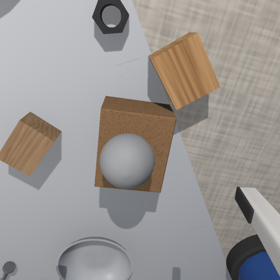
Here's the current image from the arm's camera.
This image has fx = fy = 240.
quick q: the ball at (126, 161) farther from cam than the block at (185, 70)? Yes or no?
No.
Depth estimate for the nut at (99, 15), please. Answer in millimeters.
Roughly 191 millimeters.
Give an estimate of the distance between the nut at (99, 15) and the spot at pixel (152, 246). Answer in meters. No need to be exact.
0.27 meters
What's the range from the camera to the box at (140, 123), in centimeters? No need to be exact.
I'd estimate 20 centimeters.
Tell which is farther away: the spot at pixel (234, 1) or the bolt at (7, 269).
The bolt at (7, 269) is further.
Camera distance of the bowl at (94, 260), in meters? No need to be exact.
0.32 meters from the camera.
